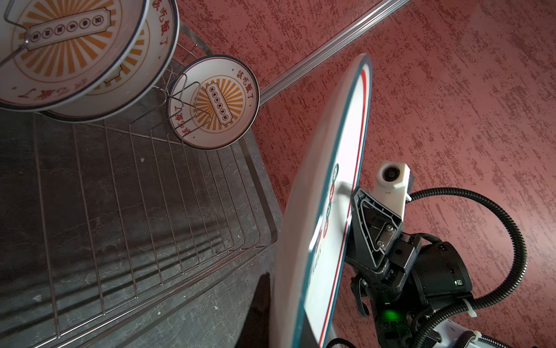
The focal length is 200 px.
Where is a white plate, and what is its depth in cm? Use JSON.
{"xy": [207, 128], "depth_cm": 36.7}
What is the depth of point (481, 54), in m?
0.548
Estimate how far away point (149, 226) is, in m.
0.272
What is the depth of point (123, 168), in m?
0.273
